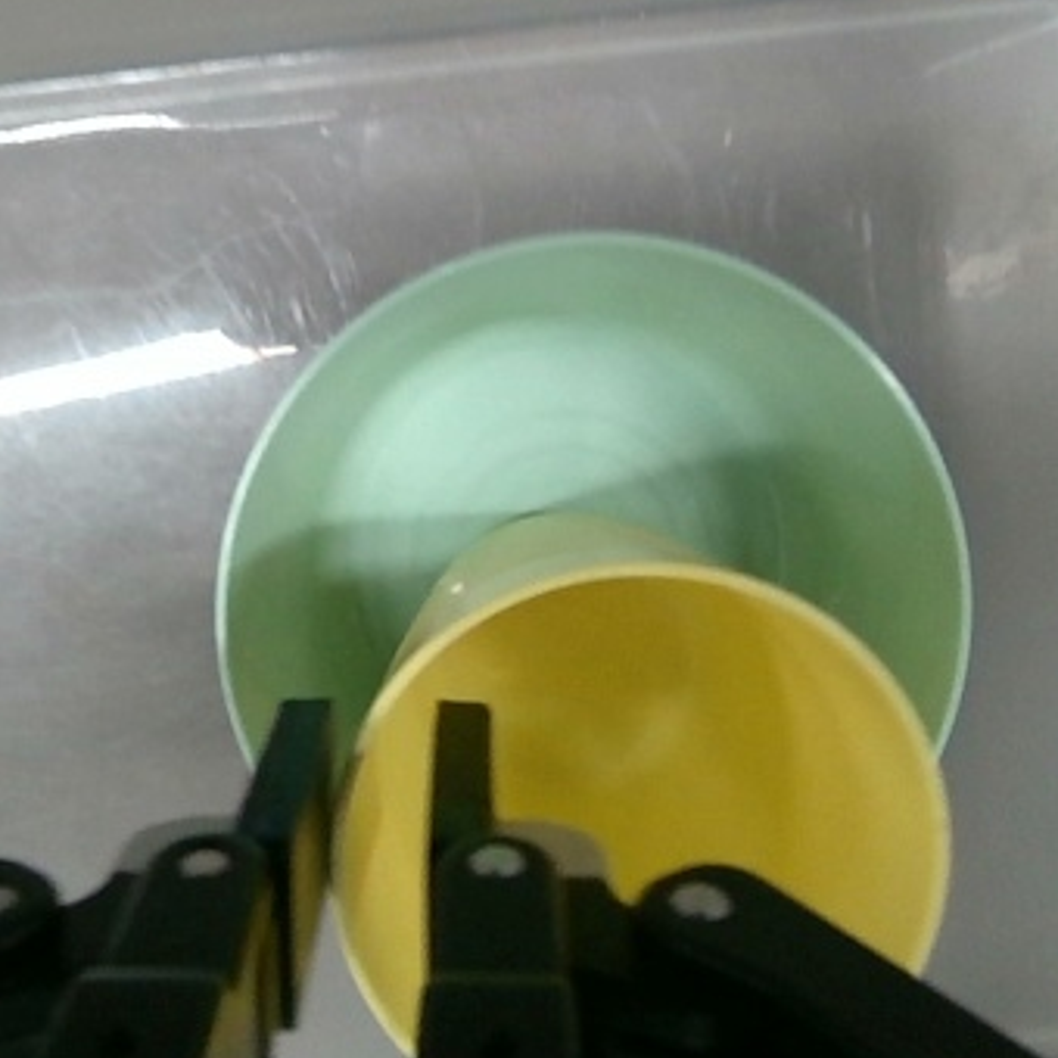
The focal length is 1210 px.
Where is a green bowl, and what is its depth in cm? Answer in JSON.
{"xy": [655, 384], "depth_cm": 23.3}
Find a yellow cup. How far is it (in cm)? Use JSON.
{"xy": [689, 717], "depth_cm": 22.1}
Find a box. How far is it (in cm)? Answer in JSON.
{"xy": [1000, 10], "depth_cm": 23.2}
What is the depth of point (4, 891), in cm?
11.1
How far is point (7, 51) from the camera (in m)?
0.208
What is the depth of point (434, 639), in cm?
15.4
